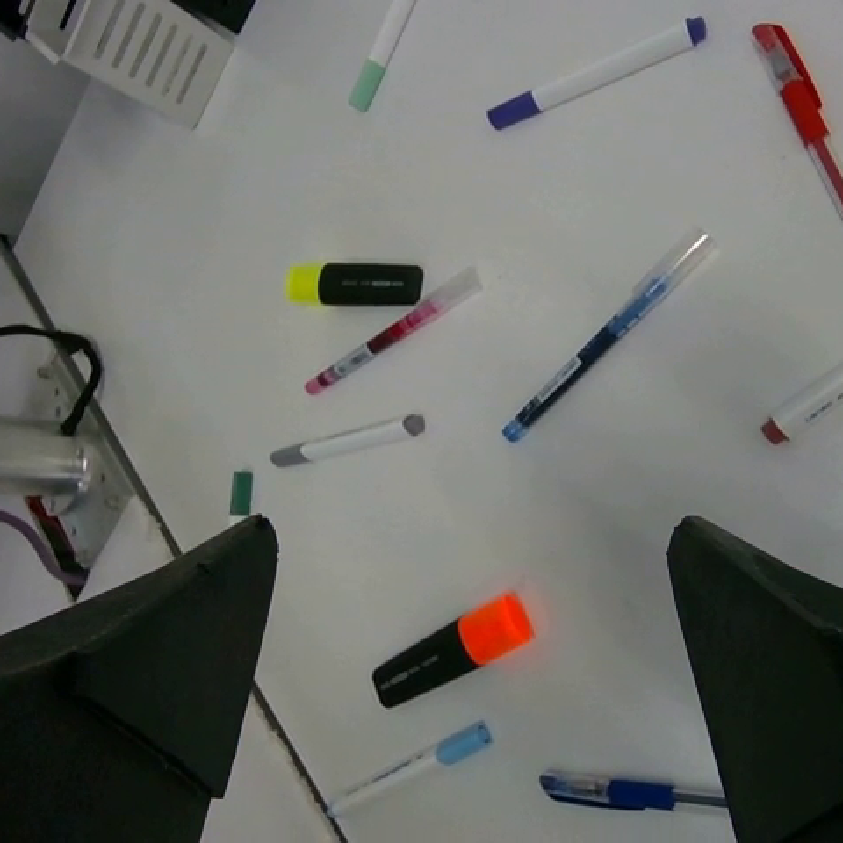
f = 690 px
Quick one: lateral offset from the jaws to the blue pen at (696, 246)? (in inches)
4.1 inches right or so.

How far apart are the fingertips and the orange highlighter at (485, 633)? (in inches)
8.6 inches, roughly.

In the left-right direction, how far is the red pen at (791, 78) from the fingers? (in inches)
Best guess: 5.6 inches right.

how far is the red pen at (791, 78) in front of gripper along the direction its pointing
(in inches)
Around 9.3 inches forward.

Please estimate how far the blue pen at (696, 246) lies ahead of the gripper tips along its pointing axis. (in inches)
7.7 inches more.

